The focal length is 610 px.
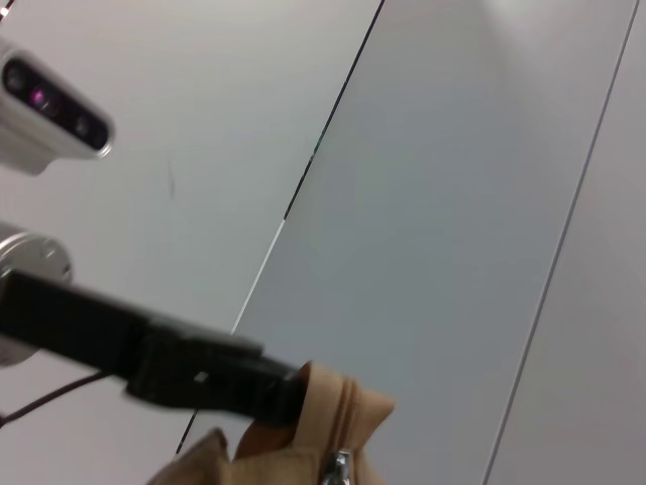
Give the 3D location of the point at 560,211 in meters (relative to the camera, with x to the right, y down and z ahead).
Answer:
(0.220, -0.031, 0.588)

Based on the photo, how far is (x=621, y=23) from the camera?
0.655 meters

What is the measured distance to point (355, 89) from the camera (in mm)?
900

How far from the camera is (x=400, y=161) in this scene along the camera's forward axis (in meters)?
0.764

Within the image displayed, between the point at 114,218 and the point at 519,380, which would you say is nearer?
the point at 519,380

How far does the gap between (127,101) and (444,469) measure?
519mm

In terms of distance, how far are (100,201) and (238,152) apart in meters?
0.192

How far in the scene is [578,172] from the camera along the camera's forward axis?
596mm

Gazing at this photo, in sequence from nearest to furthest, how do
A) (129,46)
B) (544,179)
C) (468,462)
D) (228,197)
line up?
(468,462) → (544,179) → (129,46) → (228,197)

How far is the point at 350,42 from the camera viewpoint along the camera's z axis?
0.924m

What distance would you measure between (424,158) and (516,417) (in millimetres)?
335

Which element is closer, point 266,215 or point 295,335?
point 295,335

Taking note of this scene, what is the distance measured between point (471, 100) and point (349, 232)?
0.216m

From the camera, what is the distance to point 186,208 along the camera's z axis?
0.761 m

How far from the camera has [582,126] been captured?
618 mm

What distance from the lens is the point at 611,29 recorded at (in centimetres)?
65.8

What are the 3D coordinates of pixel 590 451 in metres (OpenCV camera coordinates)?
(0.199, 0.158, 0.471)

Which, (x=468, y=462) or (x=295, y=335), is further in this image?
(x=295, y=335)

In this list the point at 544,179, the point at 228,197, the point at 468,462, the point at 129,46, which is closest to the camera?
the point at 468,462

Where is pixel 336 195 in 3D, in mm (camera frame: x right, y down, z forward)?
(9, -65, 813)

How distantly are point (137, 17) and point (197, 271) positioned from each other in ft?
1.007

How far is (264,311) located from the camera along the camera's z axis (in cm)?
79.2

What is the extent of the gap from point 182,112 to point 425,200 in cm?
31.5
